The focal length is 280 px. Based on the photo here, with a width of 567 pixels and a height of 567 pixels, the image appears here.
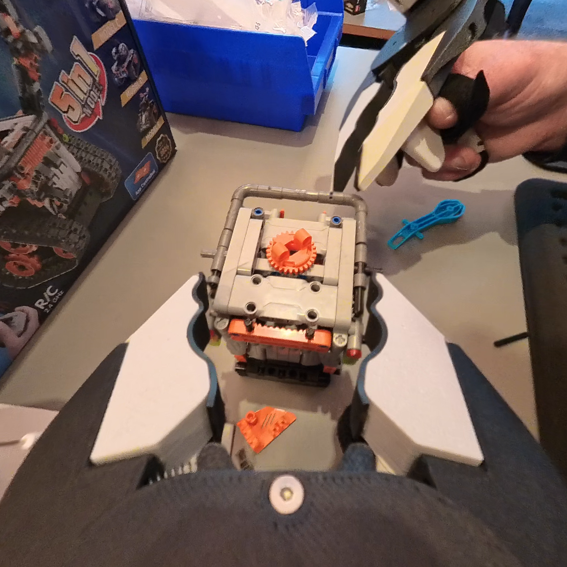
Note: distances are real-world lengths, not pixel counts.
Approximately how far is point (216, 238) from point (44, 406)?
0.207 m

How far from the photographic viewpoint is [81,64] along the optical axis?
0.228 meters

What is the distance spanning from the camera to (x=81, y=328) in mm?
253

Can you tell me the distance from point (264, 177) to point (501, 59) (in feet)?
0.743

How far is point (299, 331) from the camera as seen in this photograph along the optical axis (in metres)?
0.139

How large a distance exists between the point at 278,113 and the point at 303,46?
8.0 cm

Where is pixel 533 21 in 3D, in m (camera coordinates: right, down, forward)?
(2.222, -2.297, 2.578)

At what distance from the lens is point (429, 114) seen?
7.22 inches

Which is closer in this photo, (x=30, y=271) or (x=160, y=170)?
(x=30, y=271)

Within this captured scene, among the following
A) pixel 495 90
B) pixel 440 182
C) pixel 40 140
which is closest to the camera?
pixel 495 90

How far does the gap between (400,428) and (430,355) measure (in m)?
0.029

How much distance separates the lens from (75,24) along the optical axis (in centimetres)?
21.8

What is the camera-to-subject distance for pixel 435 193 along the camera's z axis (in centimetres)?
32.2

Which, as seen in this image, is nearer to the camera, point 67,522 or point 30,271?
point 67,522

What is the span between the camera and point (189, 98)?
380 millimetres

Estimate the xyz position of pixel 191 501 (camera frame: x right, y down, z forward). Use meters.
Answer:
(-0.016, 0.038, 0.046)

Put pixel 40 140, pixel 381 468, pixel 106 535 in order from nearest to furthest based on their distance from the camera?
pixel 106 535, pixel 381 468, pixel 40 140

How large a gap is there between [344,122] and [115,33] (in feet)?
0.673

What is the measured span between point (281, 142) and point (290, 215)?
12.1 centimetres

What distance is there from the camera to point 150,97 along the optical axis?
0.303m

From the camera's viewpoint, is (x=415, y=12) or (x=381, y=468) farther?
(x=415, y=12)

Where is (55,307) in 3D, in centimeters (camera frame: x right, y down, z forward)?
(-21.4, 2.4, 26.4)

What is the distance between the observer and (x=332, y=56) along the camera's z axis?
404 mm
